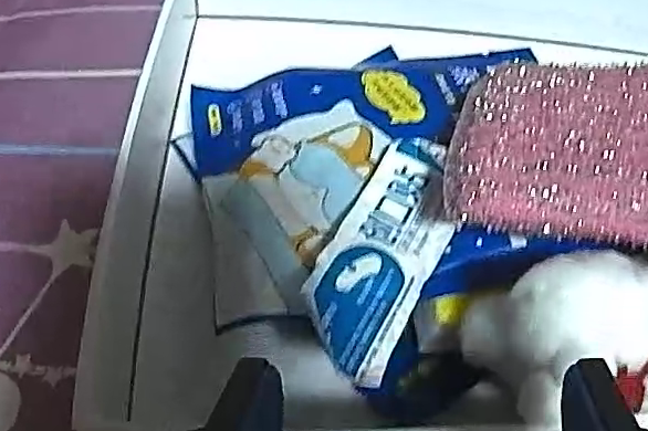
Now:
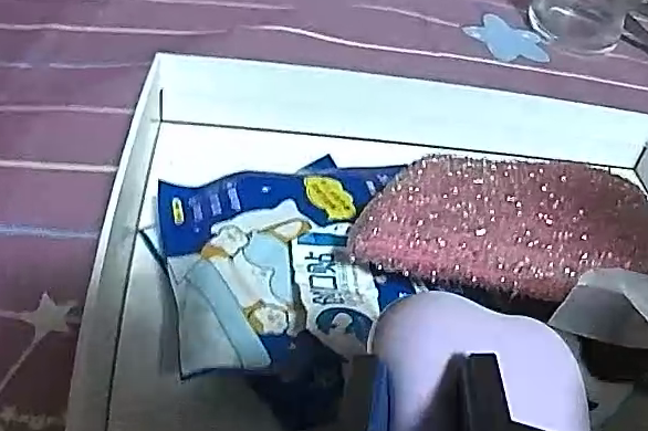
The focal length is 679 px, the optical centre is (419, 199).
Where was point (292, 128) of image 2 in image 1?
[346, 18]
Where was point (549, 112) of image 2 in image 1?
out of view
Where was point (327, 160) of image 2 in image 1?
[389, 53]
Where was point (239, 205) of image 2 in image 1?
[286, 109]
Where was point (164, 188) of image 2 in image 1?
[198, 93]
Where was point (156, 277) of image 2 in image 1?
[190, 199]
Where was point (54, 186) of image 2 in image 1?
[73, 96]
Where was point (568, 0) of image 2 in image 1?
out of view
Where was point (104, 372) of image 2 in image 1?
[127, 315]
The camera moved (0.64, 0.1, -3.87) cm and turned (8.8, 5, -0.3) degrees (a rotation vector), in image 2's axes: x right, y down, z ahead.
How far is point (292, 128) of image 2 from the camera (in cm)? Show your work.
Same point in image 1: (346, 18)
Lens distortion: small
With the camera's turn undone = (346, 18) rotated by (-8.8, -5, 0.3) degrees = (289, 124)
Parallax in y = 124 - 128 = -4 px, too small to triangulate
Depth: about 32.4 cm
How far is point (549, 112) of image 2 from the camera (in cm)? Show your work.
Same point in image 1: out of view, so can't triangulate
Depth: about 34.5 cm
